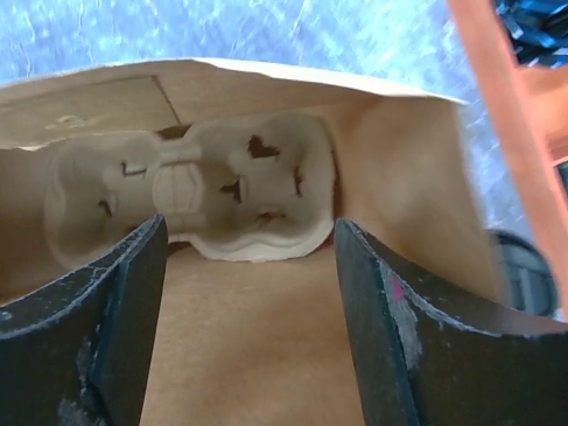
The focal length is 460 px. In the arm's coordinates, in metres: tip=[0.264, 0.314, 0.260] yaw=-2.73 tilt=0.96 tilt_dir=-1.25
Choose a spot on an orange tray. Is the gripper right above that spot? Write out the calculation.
Orange tray: at (553, 116)
Spot straight below the gripper: (216, 217)
Error right in the picture ~ 0.314 m
Error up in the picture ~ 0.091 m
Picture right, in the arm's axes = (cos(yaw), sin(yaw)) = (cos(-2.73), sin(-2.73)) = (-0.916, -0.400)
Picture up, in the arm's axes = (-sin(yaw), cos(yaw)) = (0.400, -0.916)
Move = error right * picture right + error up * picture up = 0.314 * (-0.916, -0.400) + 0.091 * (0.400, -0.916) = (-0.251, -0.209) m
Goal = tip + move = (0.264, 0.314) + (-0.251, -0.209) = (0.013, 0.105) m
Length of the move = sqrt((-0.251)**2 + (-0.209)**2) = 0.327 m
Lined up (within 0.02 m)? 0.327 >= 0.02, so no
